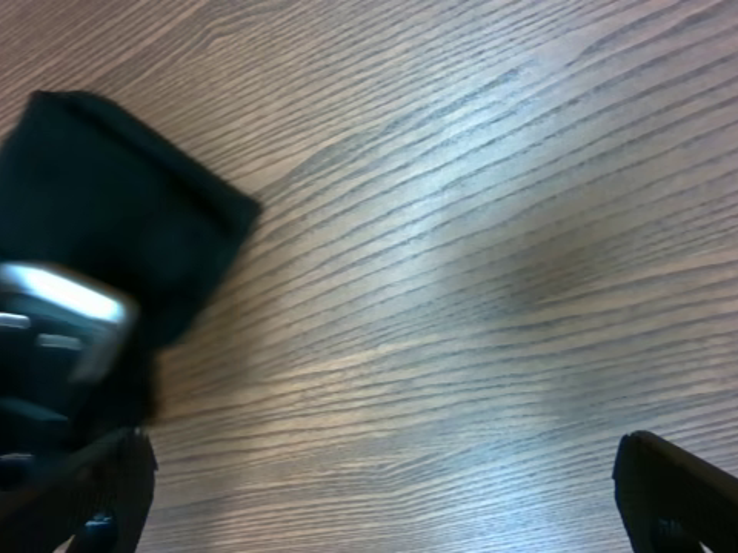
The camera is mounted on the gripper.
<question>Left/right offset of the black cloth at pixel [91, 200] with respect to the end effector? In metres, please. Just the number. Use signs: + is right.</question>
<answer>-0.181</answer>
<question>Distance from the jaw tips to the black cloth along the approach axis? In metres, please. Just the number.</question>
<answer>0.224</answer>
